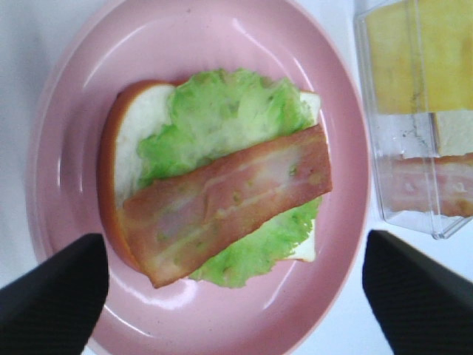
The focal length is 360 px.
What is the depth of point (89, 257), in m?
0.105
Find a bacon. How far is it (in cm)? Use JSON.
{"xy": [179, 221], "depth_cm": 16.8}
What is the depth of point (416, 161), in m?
0.277
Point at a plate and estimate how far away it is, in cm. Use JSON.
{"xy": [163, 40], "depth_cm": 18.8}
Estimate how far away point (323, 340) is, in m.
0.275
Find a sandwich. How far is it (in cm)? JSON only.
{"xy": [214, 179], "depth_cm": 18.0}
